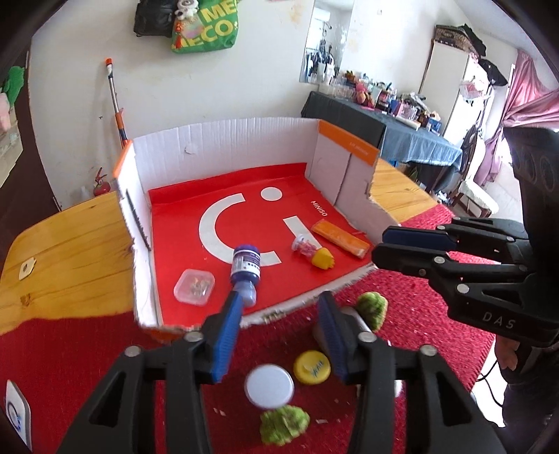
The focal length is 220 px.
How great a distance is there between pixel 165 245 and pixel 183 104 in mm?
1113

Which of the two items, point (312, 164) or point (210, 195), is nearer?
point (210, 195)

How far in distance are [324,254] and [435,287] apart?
13.0 centimetres

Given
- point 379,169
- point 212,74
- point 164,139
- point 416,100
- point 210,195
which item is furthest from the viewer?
point 416,100

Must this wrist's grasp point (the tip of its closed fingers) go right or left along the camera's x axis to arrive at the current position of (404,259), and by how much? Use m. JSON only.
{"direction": "right", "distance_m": 0.077}

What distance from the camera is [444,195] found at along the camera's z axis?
163.0cm

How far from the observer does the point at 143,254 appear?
0.194 m

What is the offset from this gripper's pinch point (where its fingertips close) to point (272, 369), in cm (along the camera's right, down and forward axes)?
(-0.6, 6.5, 1.8)

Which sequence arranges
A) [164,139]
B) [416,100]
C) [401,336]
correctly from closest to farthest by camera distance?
[401,336]
[164,139]
[416,100]

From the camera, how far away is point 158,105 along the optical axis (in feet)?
2.803

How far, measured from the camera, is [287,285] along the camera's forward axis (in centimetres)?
21.1

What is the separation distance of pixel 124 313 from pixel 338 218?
0.291 meters

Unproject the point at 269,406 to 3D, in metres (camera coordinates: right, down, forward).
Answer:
(-0.008, 0.124, 0.127)

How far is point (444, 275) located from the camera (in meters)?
0.092

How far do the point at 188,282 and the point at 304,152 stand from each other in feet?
0.866

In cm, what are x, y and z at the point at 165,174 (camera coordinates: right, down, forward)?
(-15.5, -9.1, 24.9)

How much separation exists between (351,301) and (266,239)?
121mm

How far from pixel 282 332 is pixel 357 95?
1420mm

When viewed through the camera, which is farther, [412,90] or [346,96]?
[412,90]

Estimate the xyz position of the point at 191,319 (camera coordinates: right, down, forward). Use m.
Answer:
(-0.079, 0.069, 0.171)

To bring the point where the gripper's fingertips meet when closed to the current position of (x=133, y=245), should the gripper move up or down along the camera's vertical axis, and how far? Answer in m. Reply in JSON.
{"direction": "up", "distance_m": 0.032}

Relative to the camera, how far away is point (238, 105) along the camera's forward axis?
1.070 metres

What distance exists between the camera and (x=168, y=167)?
0.245 meters

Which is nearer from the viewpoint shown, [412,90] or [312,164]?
[312,164]

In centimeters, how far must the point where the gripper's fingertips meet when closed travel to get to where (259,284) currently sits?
8.1

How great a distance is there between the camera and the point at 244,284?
0.179m

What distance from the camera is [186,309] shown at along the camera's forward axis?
17.7 centimetres
